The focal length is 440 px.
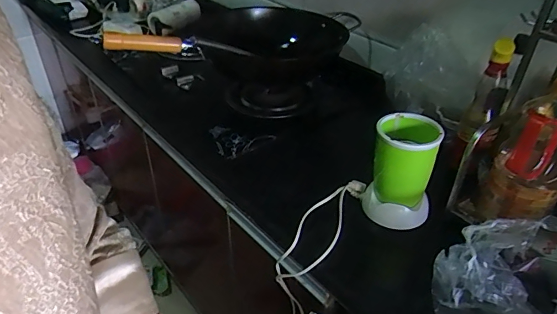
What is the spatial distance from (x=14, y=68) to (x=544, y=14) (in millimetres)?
723

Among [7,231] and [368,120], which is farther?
[368,120]

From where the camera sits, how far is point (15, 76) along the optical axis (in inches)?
6.65

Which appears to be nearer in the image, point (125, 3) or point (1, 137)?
point (1, 137)

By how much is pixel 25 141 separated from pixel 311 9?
1060mm

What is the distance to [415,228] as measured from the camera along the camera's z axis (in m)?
0.738

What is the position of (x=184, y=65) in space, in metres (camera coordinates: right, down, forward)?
(-0.240, -0.233, 1.118)

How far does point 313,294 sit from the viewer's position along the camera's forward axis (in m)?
0.725

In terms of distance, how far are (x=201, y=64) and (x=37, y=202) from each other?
0.940m

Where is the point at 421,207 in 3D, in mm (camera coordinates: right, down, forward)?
(240, 84, 735)

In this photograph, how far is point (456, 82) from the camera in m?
0.818

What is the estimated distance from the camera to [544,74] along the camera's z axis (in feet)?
2.680

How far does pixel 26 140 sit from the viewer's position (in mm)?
170

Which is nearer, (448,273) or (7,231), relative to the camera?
(7,231)

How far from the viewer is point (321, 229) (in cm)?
77.1

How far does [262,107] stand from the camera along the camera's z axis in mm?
1033

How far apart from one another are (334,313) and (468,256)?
24.2 cm

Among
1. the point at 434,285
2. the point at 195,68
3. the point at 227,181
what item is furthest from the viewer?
the point at 195,68

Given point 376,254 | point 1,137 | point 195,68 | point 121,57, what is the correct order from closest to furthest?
1. point 1,137
2. point 376,254
3. point 195,68
4. point 121,57

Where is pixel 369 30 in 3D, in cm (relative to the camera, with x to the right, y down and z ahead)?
(22.0, -30.6, 105.9)

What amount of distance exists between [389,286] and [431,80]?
15.50 inches

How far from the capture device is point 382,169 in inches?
27.91

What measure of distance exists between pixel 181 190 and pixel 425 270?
955mm
